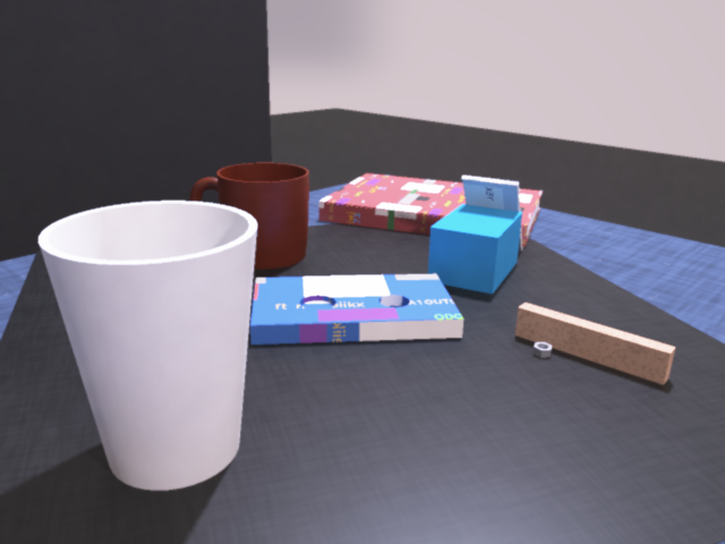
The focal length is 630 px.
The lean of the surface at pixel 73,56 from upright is 0 degrees.
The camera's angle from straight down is 69 degrees.
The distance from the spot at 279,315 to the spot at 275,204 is 12 centimetres.
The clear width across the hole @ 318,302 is 2 centimetres.
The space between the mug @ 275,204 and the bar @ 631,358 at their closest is 19 centimetres.
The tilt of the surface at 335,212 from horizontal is 90 degrees.
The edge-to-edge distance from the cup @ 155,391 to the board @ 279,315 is 7 centimetres.
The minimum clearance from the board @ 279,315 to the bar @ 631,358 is 3 centimetres.
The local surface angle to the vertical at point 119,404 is 7 degrees.
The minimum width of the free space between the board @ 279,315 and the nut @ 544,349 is 4 centimetres.
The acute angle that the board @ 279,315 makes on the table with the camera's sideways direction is 6 degrees.
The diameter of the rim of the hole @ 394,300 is 2 centimetres.
